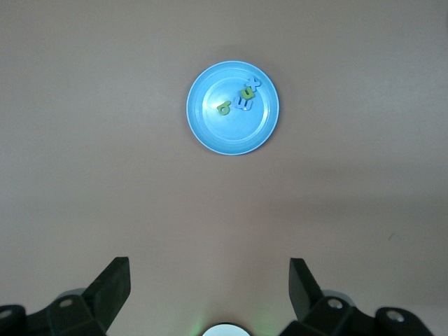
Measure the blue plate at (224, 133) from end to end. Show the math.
Real size ~ 19.9 cm
Edges: (232, 61), (232, 155)
Apparent size = 155 - 61 = 94 px
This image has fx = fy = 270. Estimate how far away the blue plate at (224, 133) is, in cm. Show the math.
Depth = focal length * real size / apparent size = 270 * 19.9 / 94 = 57.2 cm
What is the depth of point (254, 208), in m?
0.641
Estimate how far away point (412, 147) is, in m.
0.595
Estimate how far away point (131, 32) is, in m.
0.595
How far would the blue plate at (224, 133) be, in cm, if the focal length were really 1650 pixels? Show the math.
Depth = focal length * real size / apparent size = 1650 * 19.9 / 94 = 349.3 cm
